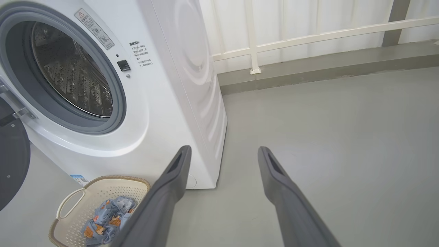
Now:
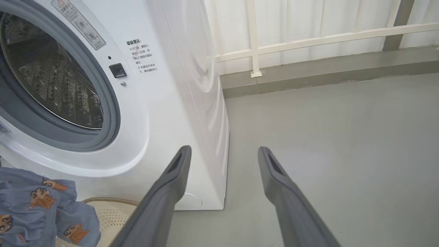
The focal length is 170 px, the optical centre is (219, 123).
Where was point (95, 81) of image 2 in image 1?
[106, 74]
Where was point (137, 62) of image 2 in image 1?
[137, 58]
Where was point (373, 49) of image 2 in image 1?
[372, 45]
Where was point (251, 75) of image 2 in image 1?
[251, 72]
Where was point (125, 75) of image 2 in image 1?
[129, 69]
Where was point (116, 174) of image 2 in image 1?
[123, 155]
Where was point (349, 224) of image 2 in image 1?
[327, 203]
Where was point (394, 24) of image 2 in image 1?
[390, 20]
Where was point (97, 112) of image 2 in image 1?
[108, 104]
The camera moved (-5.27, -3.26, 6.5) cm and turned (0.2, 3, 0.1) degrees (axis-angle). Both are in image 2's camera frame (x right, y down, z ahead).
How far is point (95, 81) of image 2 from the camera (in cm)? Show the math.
In image 1: (106, 74)
Lens distortion: small
With the camera's turn undone = (106, 74) rotated by (-0.2, -3, -0.1) degrees = (93, 73)
Shift in y = 73 - 81 = -8 px, too small to triangulate
Depth ≈ 28.9 cm
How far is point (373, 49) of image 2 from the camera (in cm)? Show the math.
In image 1: (372, 45)
Lens distortion: too large to triangulate
Depth ≈ 104.8 cm
